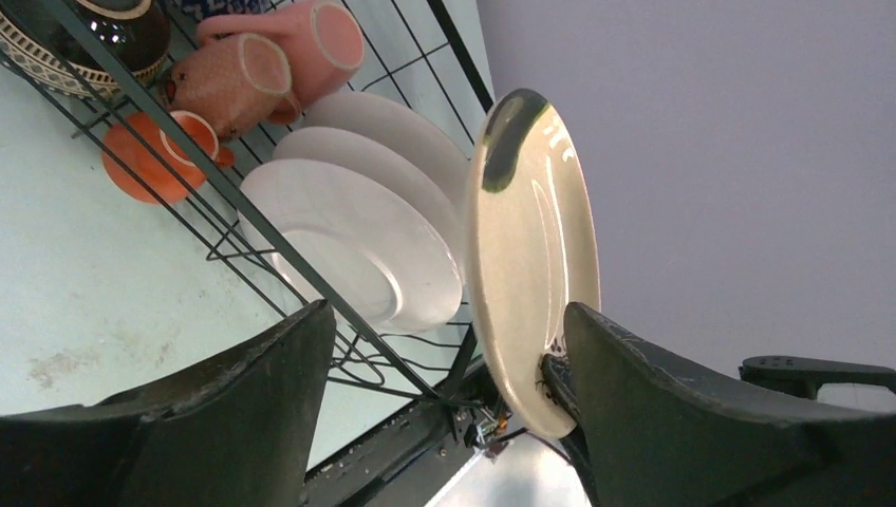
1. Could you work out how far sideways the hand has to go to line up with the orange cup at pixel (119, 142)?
8.4 inches left.
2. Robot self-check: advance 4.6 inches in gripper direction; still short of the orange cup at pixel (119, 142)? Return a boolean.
True
